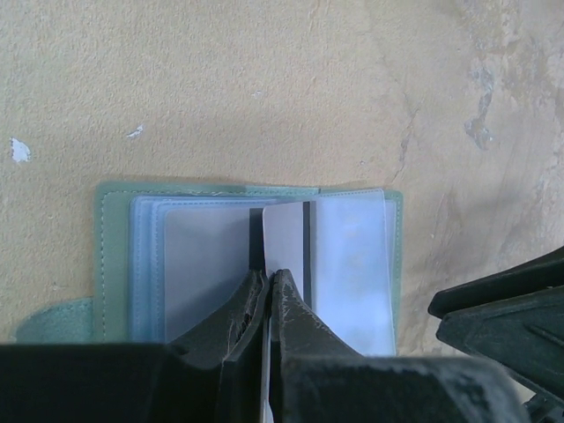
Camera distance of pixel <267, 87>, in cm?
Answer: 17.0
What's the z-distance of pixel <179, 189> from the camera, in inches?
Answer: 6.0
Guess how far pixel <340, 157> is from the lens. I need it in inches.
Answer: 7.7
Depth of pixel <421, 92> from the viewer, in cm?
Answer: 22.9
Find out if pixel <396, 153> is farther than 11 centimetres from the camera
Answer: yes
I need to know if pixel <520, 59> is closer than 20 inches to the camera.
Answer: yes
